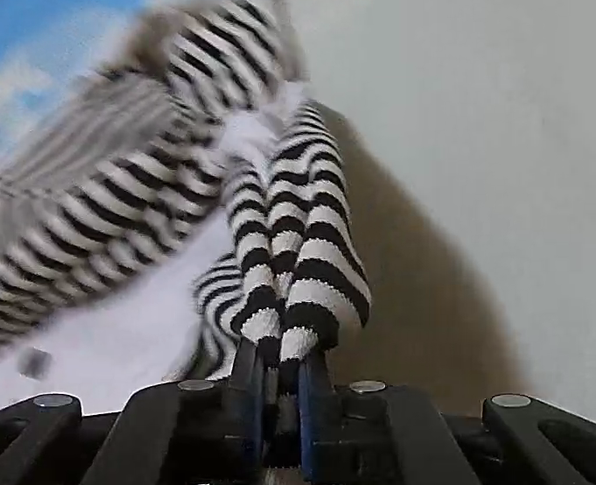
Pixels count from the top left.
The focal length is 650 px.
the depth at point (465, 74)? Reply in plain English.

I'd estimate 36 cm.

How much is the distance from point (57, 249) to point (465, 74)? Reply in plain English.

The distance is about 26 cm.

Depth reading at point (91, 326)? Reply in plain English.

38 cm or so.

